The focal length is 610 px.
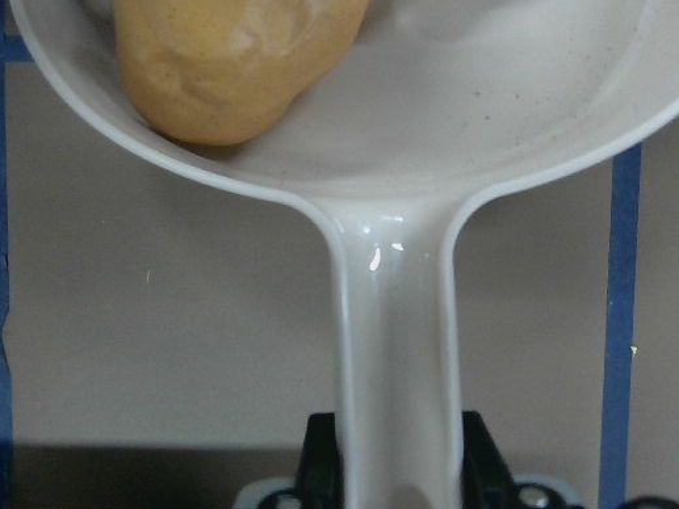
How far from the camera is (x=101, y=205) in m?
0.233

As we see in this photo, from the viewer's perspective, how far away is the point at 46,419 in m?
0.244

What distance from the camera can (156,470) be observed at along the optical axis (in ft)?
0.799

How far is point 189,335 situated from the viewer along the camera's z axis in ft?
0.778

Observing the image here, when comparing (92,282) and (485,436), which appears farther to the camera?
(92,282)

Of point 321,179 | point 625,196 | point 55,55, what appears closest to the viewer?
point 55,55

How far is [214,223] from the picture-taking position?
231 millimetres

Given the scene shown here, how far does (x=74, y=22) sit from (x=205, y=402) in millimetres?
143

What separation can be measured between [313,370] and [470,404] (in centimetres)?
6.2

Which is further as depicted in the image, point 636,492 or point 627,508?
point 636,492

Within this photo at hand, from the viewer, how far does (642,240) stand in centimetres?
22.3

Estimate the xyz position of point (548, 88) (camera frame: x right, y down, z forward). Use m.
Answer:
(0.068, -0.054, 0.195)

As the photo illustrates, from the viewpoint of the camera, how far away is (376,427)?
14.5 cm

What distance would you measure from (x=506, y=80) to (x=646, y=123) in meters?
0.053

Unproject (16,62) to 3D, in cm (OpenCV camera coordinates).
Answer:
(-12.3, -7.3, 23.0)

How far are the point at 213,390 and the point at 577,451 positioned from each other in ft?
0.464

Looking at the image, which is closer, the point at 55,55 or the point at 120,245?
the point at 55,55

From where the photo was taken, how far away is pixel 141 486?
245 millimetres

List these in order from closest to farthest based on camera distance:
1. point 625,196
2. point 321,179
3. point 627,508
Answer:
1. point 627,508
2. point 321,179
3. point 625,196

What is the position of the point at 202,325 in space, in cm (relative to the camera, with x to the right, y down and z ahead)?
(-5.2, 2.7, 23.6)

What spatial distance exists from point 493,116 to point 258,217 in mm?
93

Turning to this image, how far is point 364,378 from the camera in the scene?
14.6 cm

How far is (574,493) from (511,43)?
0.557 ft
